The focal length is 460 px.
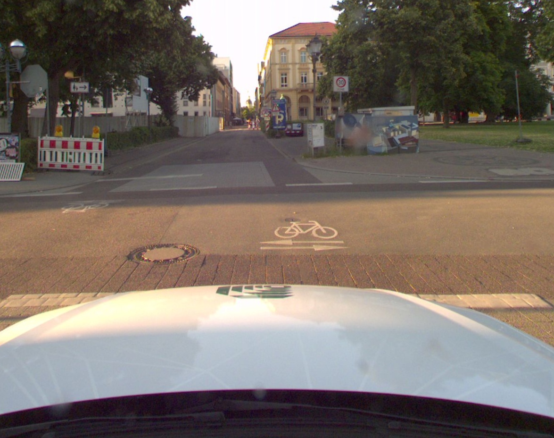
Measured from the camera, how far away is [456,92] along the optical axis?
34.5 m

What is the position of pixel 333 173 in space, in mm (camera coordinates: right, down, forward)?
(1460, -1206, 12267)

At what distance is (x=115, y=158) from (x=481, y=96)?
2906 cm

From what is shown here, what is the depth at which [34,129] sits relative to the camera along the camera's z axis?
4145cm

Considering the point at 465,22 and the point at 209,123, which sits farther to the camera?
the point at 209,123

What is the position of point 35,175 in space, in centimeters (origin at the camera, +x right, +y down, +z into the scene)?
(-719, -124, 1322)

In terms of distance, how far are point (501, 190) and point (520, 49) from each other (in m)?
49.5

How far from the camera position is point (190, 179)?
1172 cm

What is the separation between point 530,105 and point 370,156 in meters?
42.3

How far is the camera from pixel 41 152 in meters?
14.7

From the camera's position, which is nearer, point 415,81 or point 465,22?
point 465,22

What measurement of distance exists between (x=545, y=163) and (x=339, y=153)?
21.3 feet

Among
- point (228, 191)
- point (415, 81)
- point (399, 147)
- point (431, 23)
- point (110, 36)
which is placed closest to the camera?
point (228, 191)

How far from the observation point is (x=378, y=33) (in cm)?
2591

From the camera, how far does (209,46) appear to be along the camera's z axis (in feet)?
135

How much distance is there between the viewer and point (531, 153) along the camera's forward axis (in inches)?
614

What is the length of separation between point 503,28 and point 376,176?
107 feet

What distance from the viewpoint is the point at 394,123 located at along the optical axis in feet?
55.6

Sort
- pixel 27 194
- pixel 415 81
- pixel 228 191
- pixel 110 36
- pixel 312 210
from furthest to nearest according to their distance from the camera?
pixel 415 81 → pixel 110 36 → pixel 27 194 → pixel 228 191 → pixel 312 210

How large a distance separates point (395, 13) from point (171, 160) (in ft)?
53.2

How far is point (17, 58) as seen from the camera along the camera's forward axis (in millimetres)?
14058

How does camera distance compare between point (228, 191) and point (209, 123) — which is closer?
point (228, 191)

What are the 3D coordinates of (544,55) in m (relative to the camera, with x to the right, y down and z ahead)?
(10.16, -6.11, 17.15)
